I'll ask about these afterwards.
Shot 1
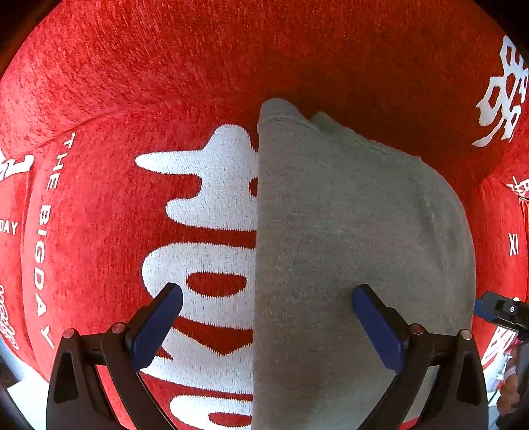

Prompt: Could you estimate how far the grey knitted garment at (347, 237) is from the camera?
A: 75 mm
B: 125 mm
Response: B

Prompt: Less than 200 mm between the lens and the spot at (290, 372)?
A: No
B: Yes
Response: B

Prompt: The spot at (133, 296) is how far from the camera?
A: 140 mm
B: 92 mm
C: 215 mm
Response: A

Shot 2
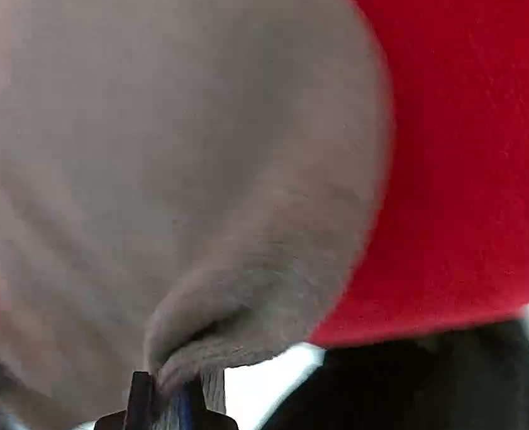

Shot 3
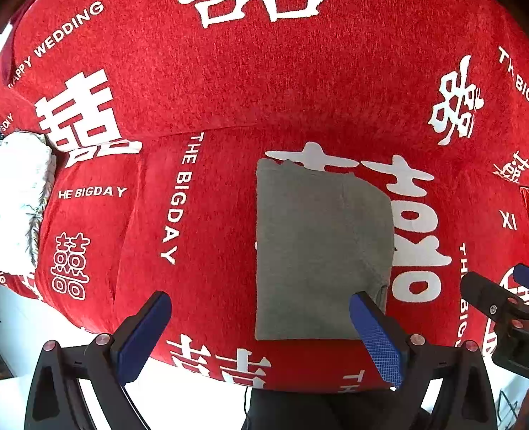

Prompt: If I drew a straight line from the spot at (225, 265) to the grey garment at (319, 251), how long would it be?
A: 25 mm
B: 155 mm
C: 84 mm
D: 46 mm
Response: B

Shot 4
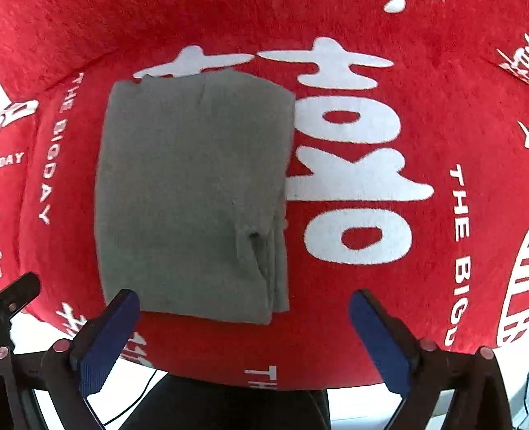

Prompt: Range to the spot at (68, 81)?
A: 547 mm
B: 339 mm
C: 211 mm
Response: B

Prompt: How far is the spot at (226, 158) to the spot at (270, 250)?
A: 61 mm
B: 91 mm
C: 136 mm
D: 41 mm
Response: B

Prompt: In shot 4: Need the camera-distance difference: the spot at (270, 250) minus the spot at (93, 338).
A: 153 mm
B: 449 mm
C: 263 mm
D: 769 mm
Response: A

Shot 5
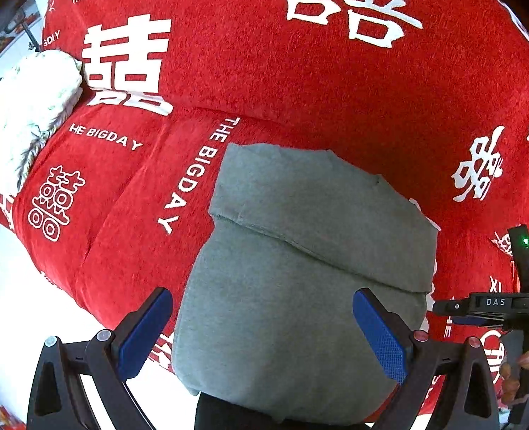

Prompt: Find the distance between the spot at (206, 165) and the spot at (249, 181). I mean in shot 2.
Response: 20 mm.

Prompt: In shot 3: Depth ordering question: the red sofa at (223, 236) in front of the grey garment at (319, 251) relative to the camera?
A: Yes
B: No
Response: B

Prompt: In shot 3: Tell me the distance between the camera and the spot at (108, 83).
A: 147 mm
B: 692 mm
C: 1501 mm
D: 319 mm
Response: D

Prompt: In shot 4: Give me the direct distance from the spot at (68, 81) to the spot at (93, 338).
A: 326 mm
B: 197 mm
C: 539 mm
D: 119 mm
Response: C

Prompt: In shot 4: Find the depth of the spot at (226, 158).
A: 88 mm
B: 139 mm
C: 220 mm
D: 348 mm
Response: C

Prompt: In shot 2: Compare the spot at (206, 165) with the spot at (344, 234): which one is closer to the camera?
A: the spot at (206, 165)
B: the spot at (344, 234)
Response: B

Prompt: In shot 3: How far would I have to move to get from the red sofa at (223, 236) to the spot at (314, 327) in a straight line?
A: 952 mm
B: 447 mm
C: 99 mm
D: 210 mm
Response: D

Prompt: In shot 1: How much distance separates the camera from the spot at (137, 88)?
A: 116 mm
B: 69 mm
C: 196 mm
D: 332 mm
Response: A

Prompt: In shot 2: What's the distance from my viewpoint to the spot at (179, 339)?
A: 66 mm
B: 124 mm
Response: B

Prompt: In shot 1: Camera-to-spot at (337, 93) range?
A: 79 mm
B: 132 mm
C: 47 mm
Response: B

